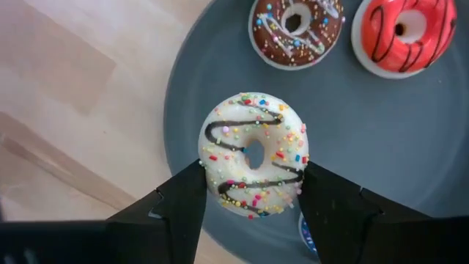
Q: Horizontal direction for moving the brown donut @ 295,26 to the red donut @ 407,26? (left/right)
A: right
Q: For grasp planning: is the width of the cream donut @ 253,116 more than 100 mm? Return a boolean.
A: false
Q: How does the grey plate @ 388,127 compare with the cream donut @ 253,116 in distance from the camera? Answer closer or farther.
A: farther
